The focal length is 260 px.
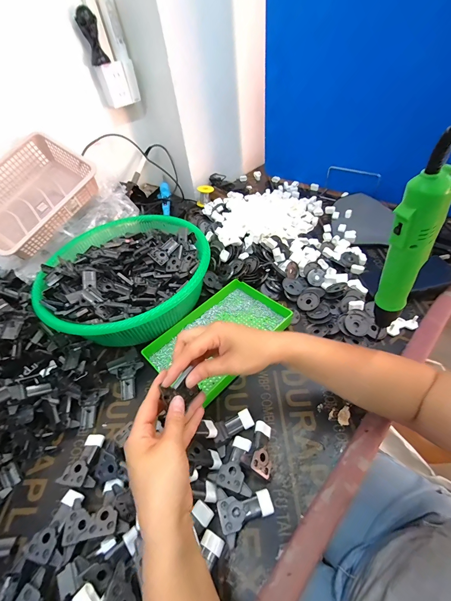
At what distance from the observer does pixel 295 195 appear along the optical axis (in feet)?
2.759

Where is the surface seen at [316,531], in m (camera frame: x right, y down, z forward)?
(0.105, 0.267, 0.304)

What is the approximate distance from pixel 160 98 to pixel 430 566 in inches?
40.22

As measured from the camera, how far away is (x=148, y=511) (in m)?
0.222

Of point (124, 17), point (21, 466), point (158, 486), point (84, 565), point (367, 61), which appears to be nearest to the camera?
point (158, 486)

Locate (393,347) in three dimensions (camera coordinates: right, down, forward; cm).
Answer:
(29.7, 8.2, 46.3)

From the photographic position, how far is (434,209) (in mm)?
228

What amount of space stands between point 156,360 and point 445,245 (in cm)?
69.1

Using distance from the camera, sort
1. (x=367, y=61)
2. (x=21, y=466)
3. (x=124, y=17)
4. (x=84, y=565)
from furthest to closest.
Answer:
(x=124, y=17) > (x=367, y=61) > (x=21, y=466) > (x=84, y=565)

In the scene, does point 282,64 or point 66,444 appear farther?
point 282,64

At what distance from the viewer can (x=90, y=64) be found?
668 millimetres

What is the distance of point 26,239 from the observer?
22.25 inches

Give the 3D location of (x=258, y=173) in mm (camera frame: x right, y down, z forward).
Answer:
(123, -474, 978)

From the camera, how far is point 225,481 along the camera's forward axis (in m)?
0.332

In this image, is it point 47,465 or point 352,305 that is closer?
point 47,465

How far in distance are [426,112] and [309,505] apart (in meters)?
0.642

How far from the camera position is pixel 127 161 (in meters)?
0.799

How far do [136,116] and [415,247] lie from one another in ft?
2.929

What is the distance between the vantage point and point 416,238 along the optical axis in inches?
9.70

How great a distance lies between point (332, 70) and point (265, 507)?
836 millimetres

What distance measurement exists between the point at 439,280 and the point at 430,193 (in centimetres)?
38.9

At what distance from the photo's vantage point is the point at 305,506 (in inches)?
12.93
